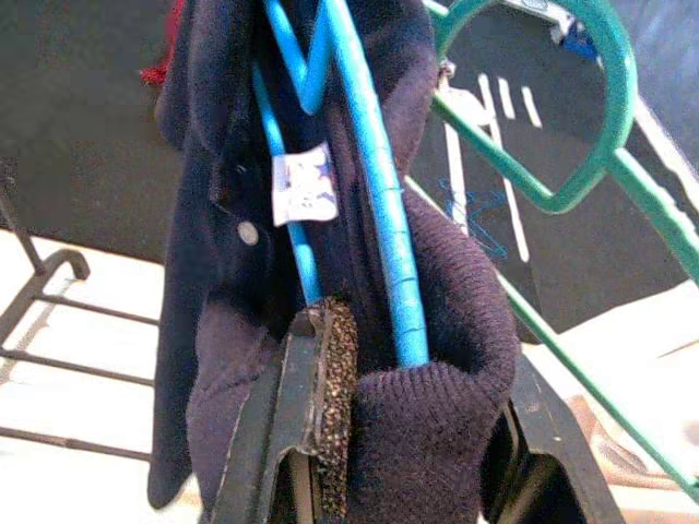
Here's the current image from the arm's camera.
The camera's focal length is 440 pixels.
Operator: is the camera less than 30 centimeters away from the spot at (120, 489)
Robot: No
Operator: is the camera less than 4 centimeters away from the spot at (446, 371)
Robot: No
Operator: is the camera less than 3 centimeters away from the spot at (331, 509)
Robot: No
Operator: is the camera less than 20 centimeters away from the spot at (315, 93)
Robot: Yes
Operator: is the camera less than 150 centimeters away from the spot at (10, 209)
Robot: Yes
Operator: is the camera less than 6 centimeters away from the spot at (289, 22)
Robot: No
